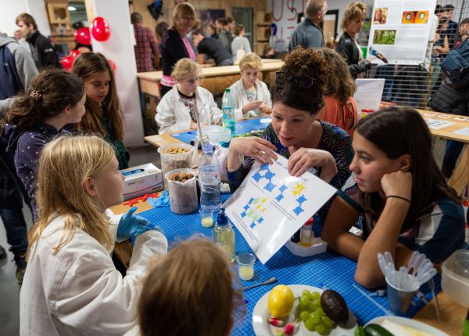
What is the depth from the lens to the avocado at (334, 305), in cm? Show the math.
Edge pixels: (323, 291), (347, 322)
Actual span across the view ≈ 10.7 cm
Span in pixels = √((347 − 323)² + (322 − 291)²) = 39 px
Focal length ≈ 310 px
Distance = focal length × actual span ÷ span in pixels = 310 × 10.7 ÷ 39 = 85.1 cm
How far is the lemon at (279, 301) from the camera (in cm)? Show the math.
Edge pixels: (280, 284), (280, 319)
Actual span across the view ≈ 9.7 cm
Span in pixels = 319 − 284 = 35 px
Distance = focal length × actual span ÷ span in pixels = 310 × 9.7 ÷ 35 = 85.9 cm
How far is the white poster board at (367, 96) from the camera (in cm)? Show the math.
Edge pixels: (359, 78), (359, 113)
Actual span across the view ≈ 32.7 cm
Span in pixels = 113 − 78 = 35 px
Distance = focal length × actual span ÷ span in pixels = 310 × 32.7 ÷ 35 = 289.6 cm
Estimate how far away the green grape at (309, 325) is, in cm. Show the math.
Edge pixels: (306, 319), (314, 330)
Actual span across the view ≈ 3.6 cm
Span in pixels = √((314 − 306)² + (330 − 319)²) = 14 px
Distance = focal length × actual span ÷ span in pixels = 310 × 3.6 ÷ 14 = 79.7 cm
